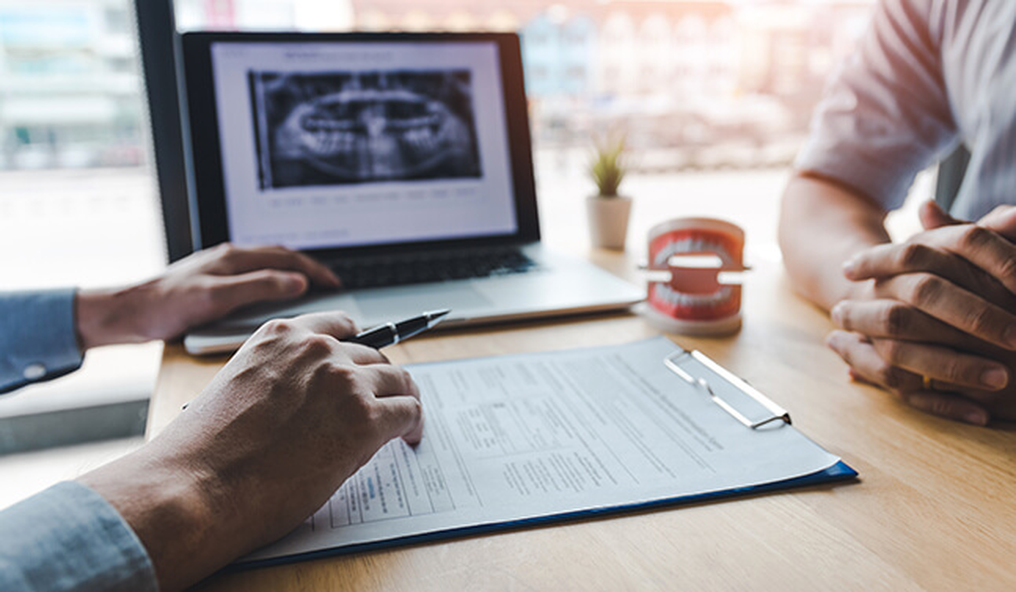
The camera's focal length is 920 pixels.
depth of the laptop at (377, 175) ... 69.8 centimetres.
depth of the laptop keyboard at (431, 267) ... 67.2 centimetres.
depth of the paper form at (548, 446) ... 40.8 centimetres.
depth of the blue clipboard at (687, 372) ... 48.5 centimetres.
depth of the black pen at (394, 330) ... 46.2 centimetres.
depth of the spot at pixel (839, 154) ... 66.5 centimetres.
